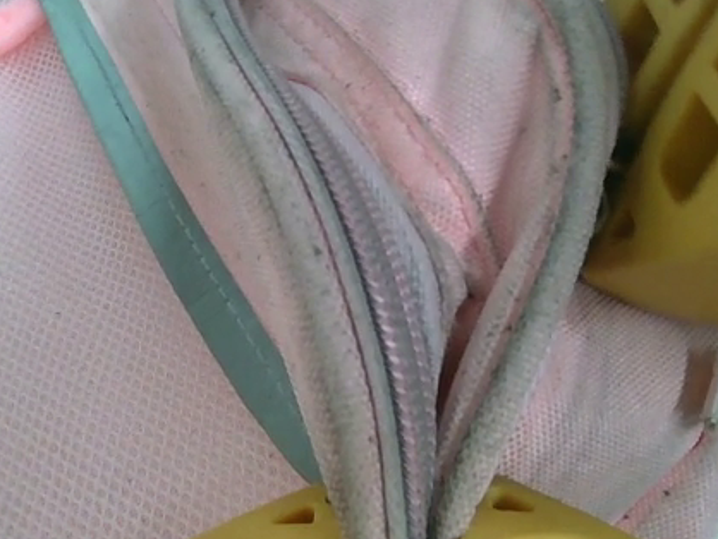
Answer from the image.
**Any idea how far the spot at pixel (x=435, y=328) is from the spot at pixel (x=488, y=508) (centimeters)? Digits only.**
2.4

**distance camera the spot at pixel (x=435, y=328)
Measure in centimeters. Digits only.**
9.0

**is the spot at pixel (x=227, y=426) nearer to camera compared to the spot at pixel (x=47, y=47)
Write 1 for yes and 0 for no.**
1

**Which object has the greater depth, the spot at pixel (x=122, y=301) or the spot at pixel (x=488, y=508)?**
spot at pixel (x=122, y=301)

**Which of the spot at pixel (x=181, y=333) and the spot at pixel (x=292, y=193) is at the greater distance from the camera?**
spot at pixel (x=181, y=333)

